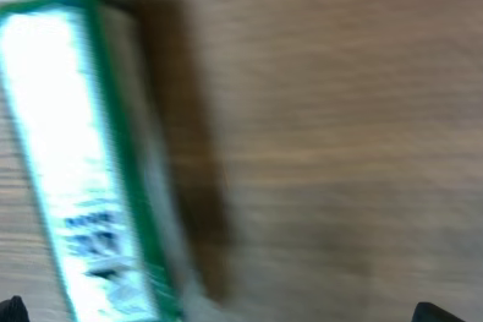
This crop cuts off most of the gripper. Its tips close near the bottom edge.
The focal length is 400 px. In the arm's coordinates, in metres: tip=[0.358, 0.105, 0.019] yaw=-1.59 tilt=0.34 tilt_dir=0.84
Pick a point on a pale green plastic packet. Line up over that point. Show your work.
Pale green plastic packet: at (64, 41)
Going straight down, the gripper lands at: (246, 263)
Gap right in the picture ≈ -0.041 m
Gap up in the picture ≈ 0.066 m
Picture right, in the arm's axes = (cos(yaw), sin(yaw)) = (cos(-1.59), sin(-1.59)) = (-0.019, -1.000)
Picture up, in the arm's axes = (-sin(yaw), cos(yaw)) = (1.000, -0.019)
Move = gap right × picture right + gap up × picture up = -0.041 × (-0.019, -1.000) + 0.066 × (1.000, -0.019) = (0.067, 0.040) m
Goal = tip + move = (0.358, 0.105) + (0.067, 0.040) = (0.425, 0.145) m
Length of the move = √(0.067² + 0.040²) = 0.078 m
Lined up before moving (within 0.02 m)? 0.078 ≥ 0.02, so no
